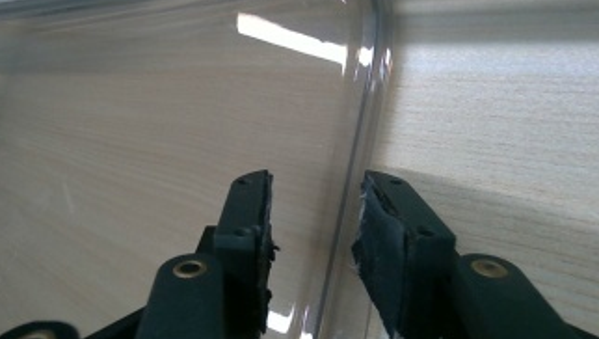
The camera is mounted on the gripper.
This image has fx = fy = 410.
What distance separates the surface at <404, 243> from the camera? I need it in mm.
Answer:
Somewhere near 71 mm.
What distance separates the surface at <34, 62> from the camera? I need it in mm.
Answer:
Somewhere near 264 mm.
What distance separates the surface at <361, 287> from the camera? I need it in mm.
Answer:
Somewhere near 109 mm.
